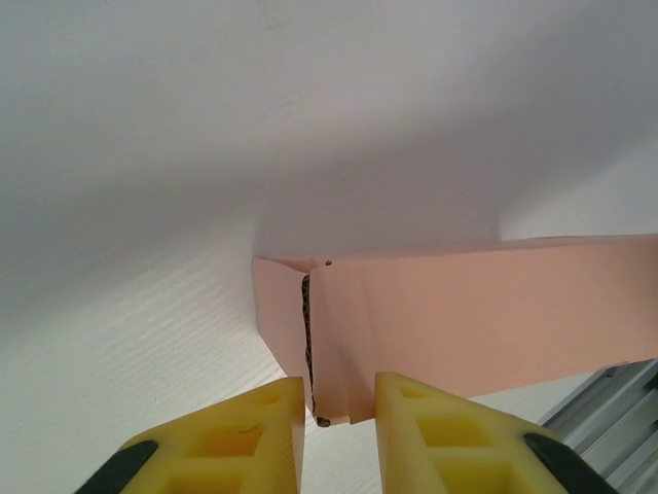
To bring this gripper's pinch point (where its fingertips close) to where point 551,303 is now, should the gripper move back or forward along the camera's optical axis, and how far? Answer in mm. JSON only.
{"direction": "forward", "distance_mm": 34}

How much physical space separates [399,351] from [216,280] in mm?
114

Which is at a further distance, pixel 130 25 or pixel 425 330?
pixel 130 25

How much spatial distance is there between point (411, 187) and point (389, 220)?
0.023 metres

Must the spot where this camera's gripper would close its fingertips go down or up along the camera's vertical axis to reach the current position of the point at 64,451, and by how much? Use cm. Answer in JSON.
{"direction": "down", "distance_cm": 5.5}

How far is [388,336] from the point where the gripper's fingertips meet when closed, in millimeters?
22

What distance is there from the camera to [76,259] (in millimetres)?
174

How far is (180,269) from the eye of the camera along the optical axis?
188mm

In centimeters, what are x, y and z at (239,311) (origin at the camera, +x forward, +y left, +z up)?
(19.7, 4.3, -3.1)

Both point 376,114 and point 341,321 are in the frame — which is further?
point 376,114

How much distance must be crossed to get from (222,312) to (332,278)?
0.354ft

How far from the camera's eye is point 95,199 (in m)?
0.176

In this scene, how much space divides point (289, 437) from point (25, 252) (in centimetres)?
15.9

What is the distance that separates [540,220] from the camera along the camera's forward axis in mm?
257

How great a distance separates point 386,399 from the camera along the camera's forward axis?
3.03 inches

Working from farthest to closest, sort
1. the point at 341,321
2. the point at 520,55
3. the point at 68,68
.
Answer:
1. the point at 520,55
2. the point at 68,68
3. the point at 341,321

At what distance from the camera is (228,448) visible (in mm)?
73

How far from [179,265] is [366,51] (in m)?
0.148

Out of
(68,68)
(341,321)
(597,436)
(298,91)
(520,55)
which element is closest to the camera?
(341,321)

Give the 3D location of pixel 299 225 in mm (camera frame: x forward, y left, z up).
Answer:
(206, 13, 11)

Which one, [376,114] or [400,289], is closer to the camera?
[400,289]

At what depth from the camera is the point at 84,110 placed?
17.4 cm

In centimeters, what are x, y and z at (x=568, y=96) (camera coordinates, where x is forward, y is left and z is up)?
(26.2, -15.9, 9.9)

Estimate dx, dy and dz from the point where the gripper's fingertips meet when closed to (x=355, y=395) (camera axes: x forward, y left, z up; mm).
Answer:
(6, -5, -2)

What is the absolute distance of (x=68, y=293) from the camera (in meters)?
0.174

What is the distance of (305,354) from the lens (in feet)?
0.345

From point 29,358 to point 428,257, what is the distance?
17.1 cm
